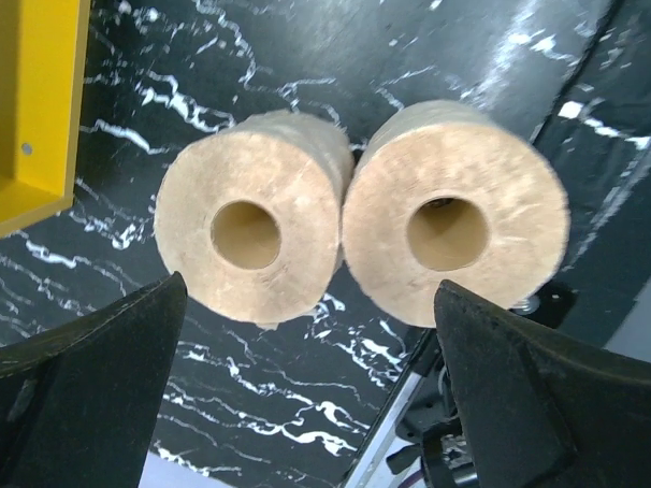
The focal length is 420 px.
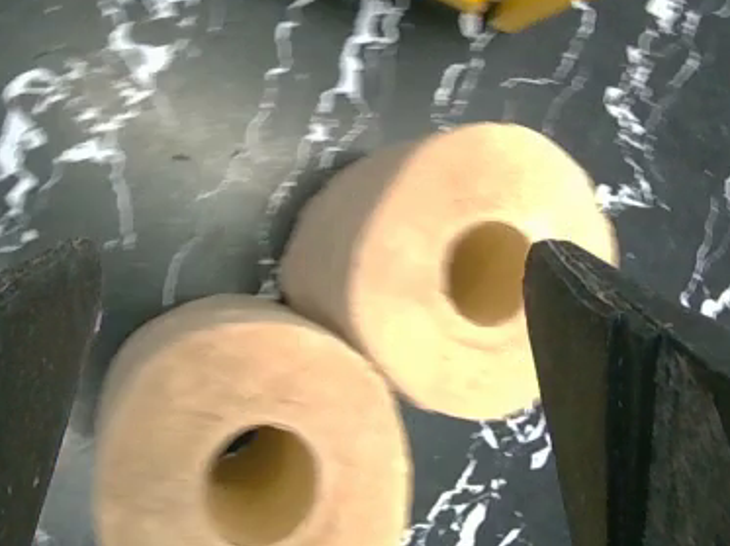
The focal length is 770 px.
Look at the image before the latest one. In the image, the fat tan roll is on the right.
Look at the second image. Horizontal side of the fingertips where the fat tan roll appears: left
